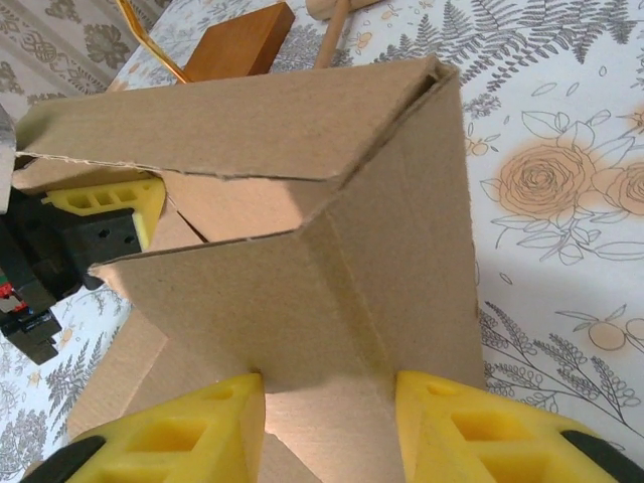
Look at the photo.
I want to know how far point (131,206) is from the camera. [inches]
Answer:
8.1 in
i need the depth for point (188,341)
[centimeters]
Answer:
8.6 cm
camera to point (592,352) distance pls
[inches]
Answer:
5.9 in
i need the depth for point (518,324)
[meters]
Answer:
0.167 m
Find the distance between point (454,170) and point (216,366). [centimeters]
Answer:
6.9 cm
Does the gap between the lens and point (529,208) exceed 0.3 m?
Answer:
no
